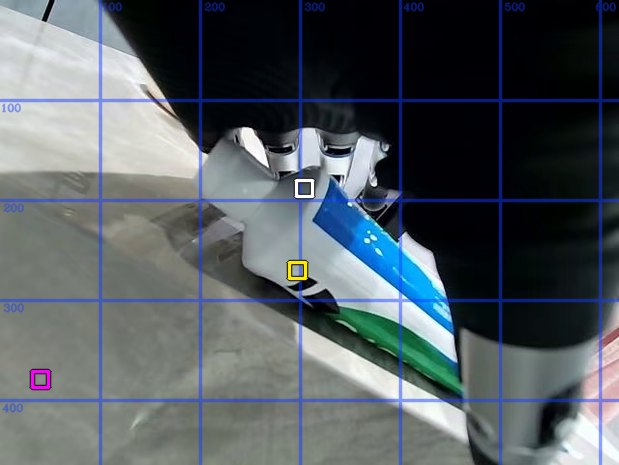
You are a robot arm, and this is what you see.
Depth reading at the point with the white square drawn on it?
12.2 cm.
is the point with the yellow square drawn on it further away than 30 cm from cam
No.
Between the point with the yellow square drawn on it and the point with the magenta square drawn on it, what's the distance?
10.6 cm.
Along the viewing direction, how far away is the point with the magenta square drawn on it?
11.6 cm.
